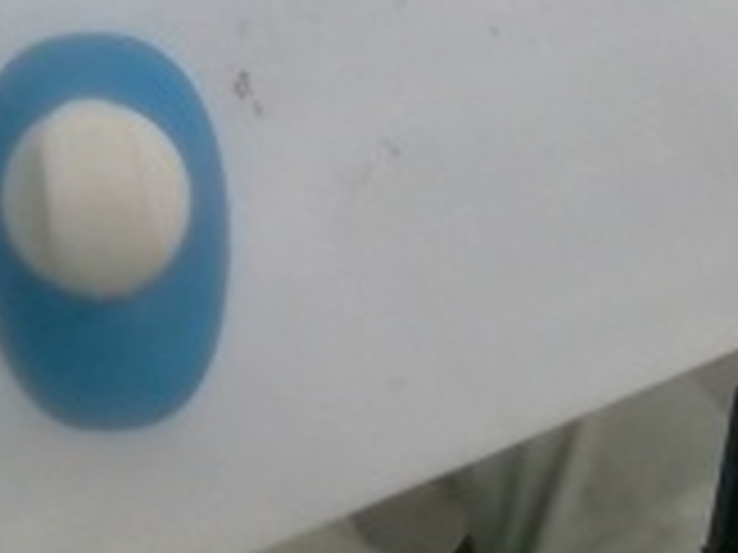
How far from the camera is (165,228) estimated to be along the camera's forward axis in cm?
16.7

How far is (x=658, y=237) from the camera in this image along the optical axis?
0.40 m

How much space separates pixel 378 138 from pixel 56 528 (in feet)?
0.61

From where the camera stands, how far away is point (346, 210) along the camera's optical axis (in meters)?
0.37

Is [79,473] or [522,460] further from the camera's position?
[522,460]

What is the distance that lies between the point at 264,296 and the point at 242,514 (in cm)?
8.3

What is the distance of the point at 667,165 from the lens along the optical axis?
1.320ft

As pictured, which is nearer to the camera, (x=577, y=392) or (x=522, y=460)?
(x=577, y=392)

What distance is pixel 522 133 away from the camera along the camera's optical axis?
0.39 metres

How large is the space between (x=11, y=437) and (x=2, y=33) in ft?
0.47

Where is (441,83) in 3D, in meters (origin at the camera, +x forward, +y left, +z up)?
(0.378, -0.024, 0.070)

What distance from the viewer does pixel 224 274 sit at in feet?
1.18

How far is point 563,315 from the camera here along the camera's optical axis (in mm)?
395

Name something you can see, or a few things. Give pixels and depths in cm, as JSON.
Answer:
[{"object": "bottle", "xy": [106, 292], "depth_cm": 16.9}]

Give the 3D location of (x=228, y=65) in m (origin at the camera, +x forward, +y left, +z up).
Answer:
(0.357, 0.051, 0.075)

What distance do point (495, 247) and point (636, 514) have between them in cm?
23.5

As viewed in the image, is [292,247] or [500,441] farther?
[500,441]

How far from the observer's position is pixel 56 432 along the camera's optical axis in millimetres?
344
